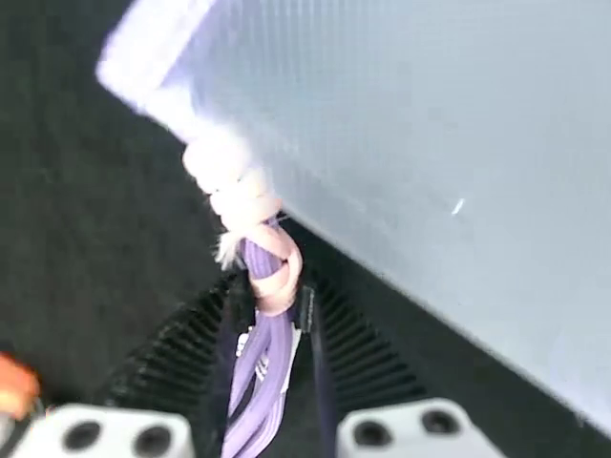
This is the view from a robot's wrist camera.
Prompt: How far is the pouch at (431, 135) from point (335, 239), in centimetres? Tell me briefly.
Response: The pouch at (431, 135) and point (335, 239) sit about 4.2 cm from each other.

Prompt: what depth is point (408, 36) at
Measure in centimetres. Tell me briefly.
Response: Looking through the camera, point (408, 36) is about 10.3 cm away.

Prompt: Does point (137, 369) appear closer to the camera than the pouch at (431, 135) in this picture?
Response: Yes.

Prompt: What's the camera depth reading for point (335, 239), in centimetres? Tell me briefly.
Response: The depth of point (335, 239) is 13.4 cm.

